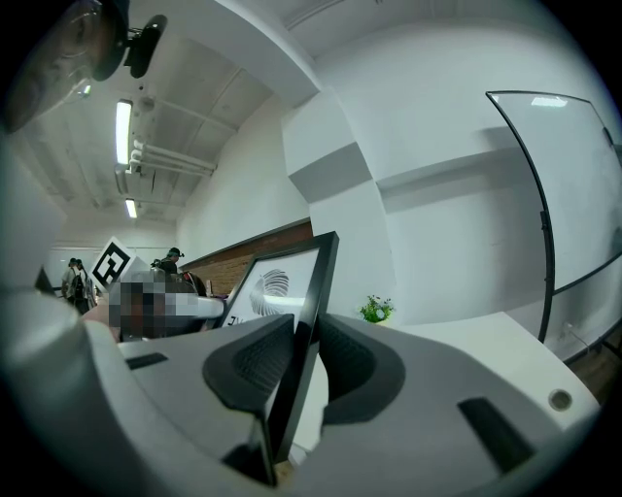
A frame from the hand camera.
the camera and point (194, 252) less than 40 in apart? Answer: nope
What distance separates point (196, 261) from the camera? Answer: around 2632 mm
